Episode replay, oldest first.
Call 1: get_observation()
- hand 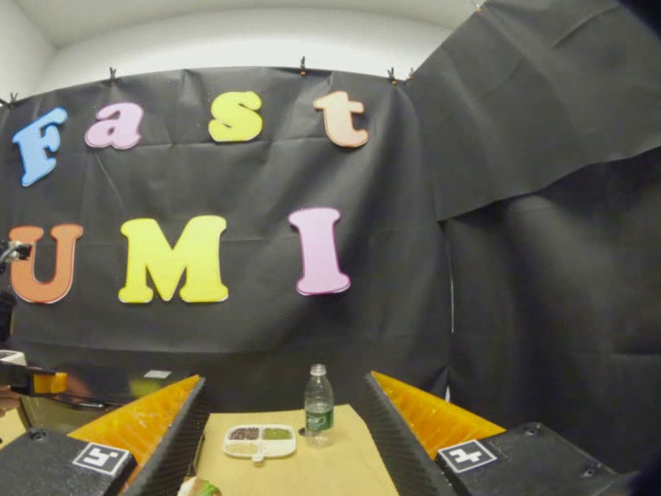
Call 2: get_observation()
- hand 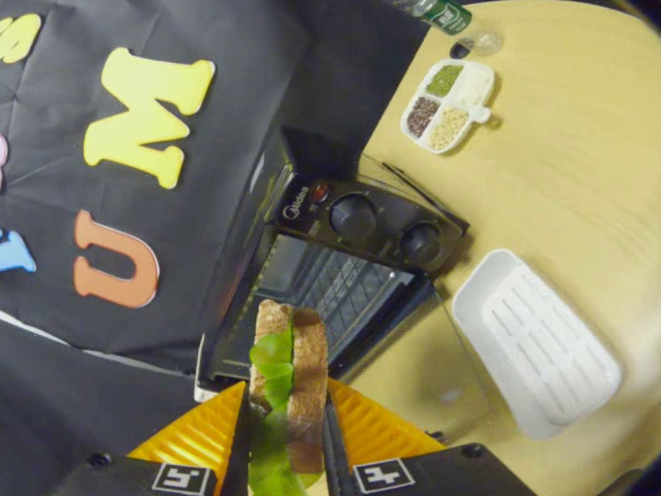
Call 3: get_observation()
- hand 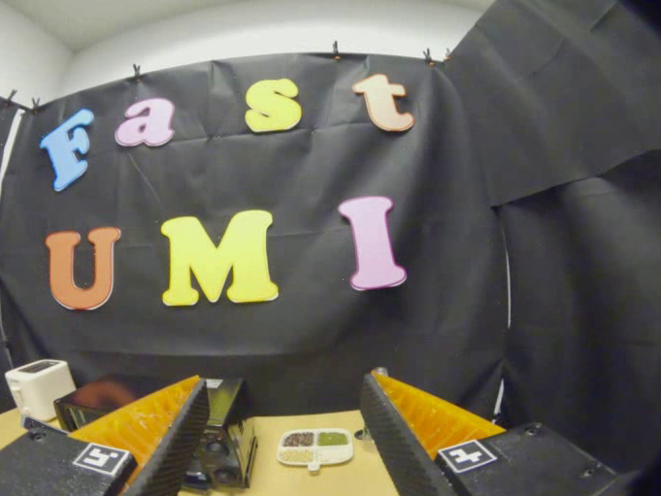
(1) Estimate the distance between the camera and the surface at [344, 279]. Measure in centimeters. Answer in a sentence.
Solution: The depth of the surface at [344, 279] is 90.5cm.
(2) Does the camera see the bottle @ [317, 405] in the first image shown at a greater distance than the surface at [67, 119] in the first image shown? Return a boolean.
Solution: false
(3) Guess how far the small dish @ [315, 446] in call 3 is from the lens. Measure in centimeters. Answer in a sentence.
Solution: Judging by eye, the small dish @ [315, 446] in call 3 is 55.2cm from the camera.
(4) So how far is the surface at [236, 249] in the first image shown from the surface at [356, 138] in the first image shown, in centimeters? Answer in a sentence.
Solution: A string stretched from the surface at [236, 249] in the first image shown to the surface at [356, 138] in the first image shown would measure 62.3cm.
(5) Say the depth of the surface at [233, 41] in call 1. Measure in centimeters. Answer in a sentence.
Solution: The surface at [233, 41] in call 1 has a depth from the camera of 117.5cm.
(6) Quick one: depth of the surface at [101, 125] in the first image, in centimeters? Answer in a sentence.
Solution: The camera is separated from the surface at [101, 125] in the first image by 84.8cm.
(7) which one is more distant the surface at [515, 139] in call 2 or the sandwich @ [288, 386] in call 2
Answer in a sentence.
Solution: Of the two, the surface at [515, 139] in call 2 and the sandwich @ [288, 386] in call 2, the farther is the surface at [515, 139] in call 2.
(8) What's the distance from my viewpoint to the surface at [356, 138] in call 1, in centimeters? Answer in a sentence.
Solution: The camera is separated from the surface at [356, 138] in call 1 by 107.9cm.
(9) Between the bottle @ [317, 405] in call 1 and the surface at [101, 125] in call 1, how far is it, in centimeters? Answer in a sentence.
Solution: Going straight from the surface at [101, 125] in call 1 to the bottle @ [317, 405] in call 1 covers 125.7cm.
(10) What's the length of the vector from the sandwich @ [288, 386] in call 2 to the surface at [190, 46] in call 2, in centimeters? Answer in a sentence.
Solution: The Euclidean distance from the sandwich @ [288, 386] in call 2 to the surface at [190, 46] in call 2 measures 71.5cm.
